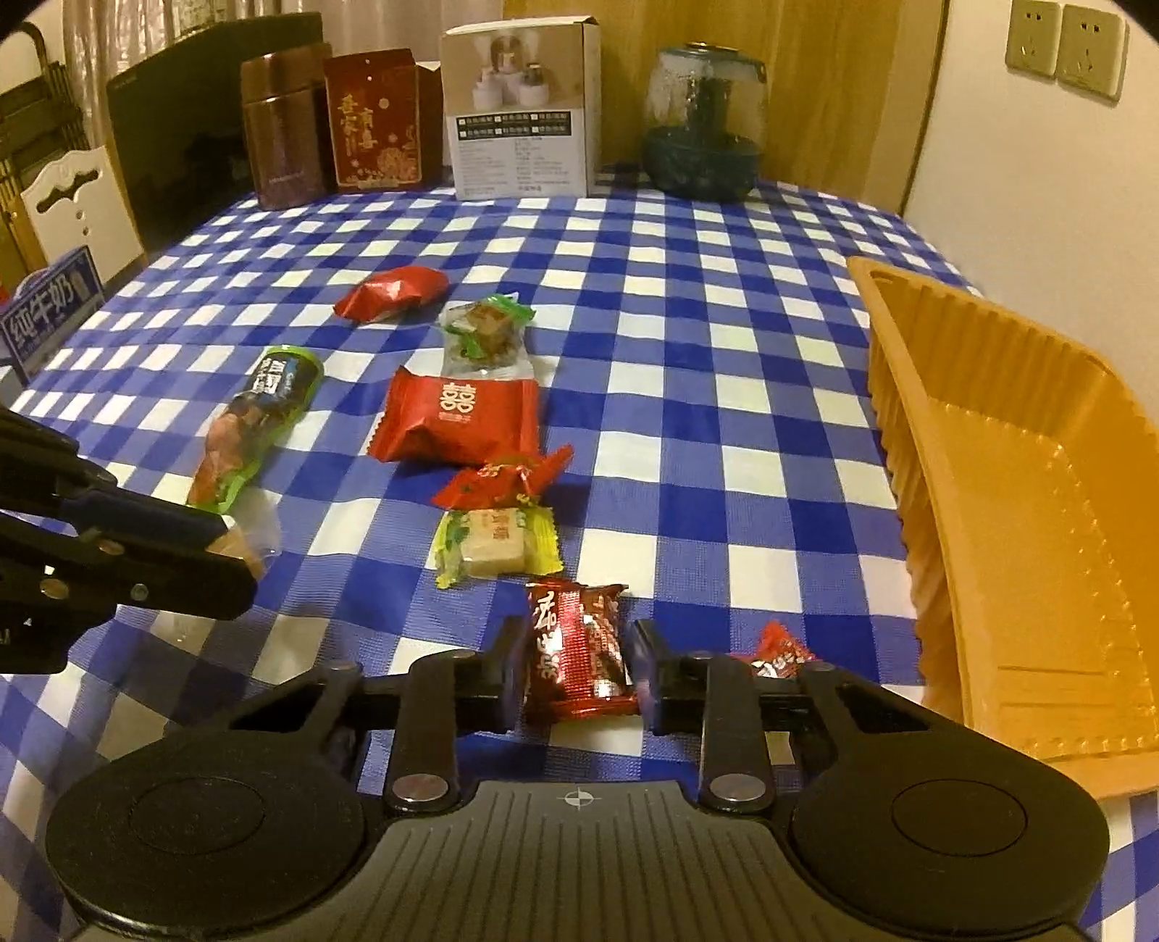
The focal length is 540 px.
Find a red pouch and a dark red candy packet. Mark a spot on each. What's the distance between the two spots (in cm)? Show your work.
Red pouch: pixel (440, 420), depth ≈ 21.1 cm
Dark red candy packet: pixel (513, 479), depth ≈ 19.1 cm
Gap in the image plane ≈ 4.0 cm
Depth gap = 21.1 - 19.1 = 2.0 cm
Total distance = √(gap in the image plane² + depth gap²) = √(4.0² + 2.0²) = 4.5 cm
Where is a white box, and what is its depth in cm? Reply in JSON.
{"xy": [521, 83], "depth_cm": 37.8}
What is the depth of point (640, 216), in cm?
43.4
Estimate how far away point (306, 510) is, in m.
0.211
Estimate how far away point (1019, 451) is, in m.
0.242
